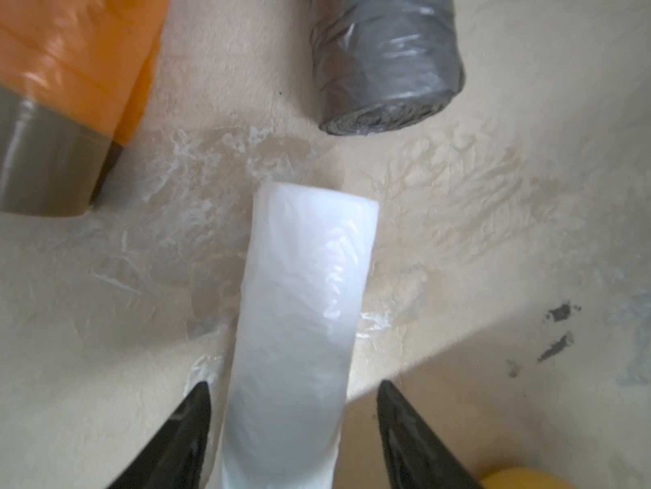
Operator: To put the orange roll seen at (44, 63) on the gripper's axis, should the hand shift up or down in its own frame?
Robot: Up
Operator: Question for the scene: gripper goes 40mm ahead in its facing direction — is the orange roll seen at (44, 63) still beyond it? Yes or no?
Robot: No
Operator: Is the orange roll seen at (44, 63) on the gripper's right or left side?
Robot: left
